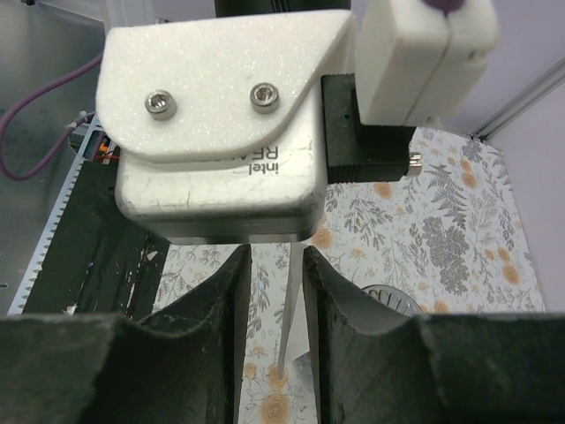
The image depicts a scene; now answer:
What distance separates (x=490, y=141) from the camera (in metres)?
0.88

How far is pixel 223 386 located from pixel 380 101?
65 millimetres

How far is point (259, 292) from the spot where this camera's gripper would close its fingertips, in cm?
36.8

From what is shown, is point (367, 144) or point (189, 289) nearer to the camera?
point (367, 144)

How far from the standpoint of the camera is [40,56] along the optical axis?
56.1 centimetres

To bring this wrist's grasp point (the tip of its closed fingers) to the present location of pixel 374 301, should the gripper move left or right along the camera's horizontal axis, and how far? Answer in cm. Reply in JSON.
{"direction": "right", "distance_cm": 2.6}

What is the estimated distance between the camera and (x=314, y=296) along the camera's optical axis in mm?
102

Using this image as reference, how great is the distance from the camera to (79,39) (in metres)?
0.60

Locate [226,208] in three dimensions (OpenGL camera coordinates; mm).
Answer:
(-10, 1, -64)

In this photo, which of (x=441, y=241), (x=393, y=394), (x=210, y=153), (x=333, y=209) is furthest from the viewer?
(x=441, y=241)

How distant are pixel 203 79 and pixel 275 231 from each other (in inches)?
1.37

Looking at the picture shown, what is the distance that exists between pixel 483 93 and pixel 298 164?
0.91 m

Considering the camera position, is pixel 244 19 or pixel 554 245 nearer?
pixel 244 19

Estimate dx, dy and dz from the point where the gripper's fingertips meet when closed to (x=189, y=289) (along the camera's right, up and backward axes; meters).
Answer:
(-0.124, -0.087, -0.325)

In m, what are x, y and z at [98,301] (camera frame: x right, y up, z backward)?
(-0.229, -0.111, -0.431)

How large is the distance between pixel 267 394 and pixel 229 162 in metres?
0.45

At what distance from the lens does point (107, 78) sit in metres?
0.07

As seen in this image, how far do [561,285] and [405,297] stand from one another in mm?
477

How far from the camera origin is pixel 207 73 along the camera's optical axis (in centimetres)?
6.7

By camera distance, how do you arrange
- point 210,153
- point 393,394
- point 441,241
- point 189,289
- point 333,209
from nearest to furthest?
point 393,394 → point 210,153 → point 189,289 → point 333,209 → point 441,241

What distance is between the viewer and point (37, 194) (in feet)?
1.53

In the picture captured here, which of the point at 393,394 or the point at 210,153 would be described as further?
the point at 210,153

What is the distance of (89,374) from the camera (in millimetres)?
31

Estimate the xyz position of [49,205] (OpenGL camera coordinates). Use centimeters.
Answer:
(-31.3, 1.1, -46.4)

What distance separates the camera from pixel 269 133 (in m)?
0.06

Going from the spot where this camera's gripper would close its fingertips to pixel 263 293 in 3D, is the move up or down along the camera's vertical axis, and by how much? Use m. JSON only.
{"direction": "down", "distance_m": 0.099}
